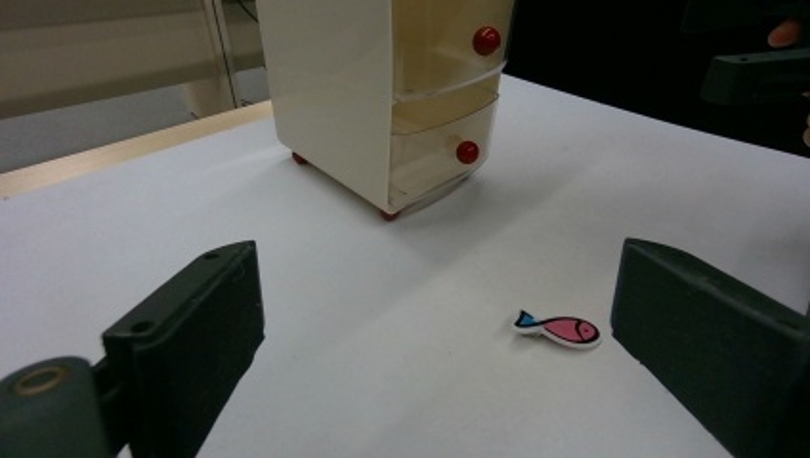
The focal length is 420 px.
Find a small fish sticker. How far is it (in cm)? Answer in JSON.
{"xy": [572, 331], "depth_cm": 24.5}
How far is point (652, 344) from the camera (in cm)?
8.8
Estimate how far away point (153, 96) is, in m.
1.672
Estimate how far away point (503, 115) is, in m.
0.519
